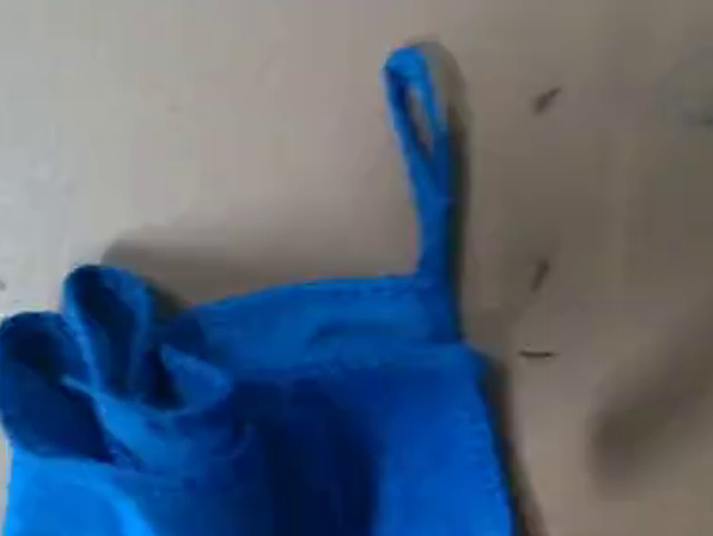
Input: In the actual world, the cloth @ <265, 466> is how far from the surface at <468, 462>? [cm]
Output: 5 cm
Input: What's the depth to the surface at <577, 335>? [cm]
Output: 16 cm
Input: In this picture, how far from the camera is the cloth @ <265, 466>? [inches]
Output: 6 in
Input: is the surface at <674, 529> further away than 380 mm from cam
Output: No
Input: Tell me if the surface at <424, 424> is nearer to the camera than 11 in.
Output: Yes
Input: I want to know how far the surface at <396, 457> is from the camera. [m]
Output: 0.17 m
